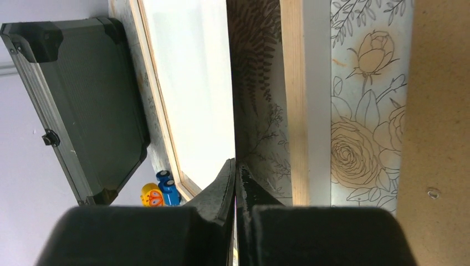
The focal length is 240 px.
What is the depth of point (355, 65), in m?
0.118
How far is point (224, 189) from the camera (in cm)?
9.5
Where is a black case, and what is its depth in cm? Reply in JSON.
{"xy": [71, 55], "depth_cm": 36.9}
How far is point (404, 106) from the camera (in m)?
0.106
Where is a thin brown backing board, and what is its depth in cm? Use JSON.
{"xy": [433, 219], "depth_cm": 10.7}
